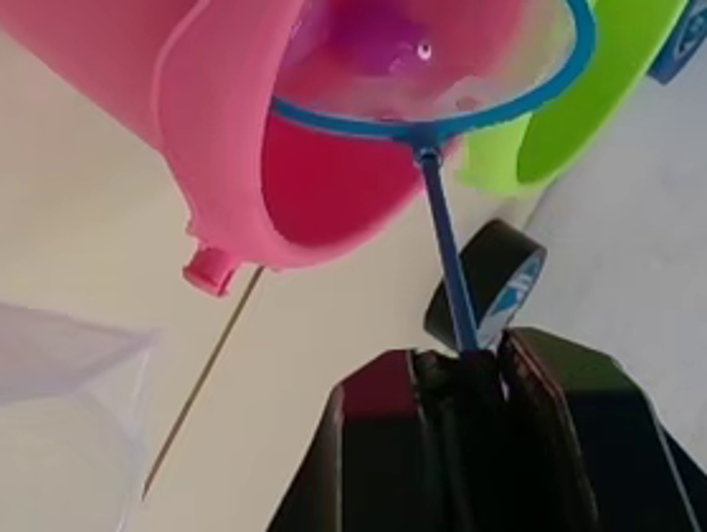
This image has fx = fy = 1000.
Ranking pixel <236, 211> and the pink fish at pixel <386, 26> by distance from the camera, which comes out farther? The pink fish at pixel <386, 26> is further.
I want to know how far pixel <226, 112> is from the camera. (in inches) Somewhere near 6.0 inches.
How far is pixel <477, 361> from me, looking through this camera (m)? 0.087 meters, roughly.
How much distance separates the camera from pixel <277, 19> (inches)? Roughly 5.6 inches from the viewpoint.
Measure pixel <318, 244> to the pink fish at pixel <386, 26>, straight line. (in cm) Around 4.7 centimeters, point to point.
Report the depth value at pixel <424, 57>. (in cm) 20.6 centimeters.
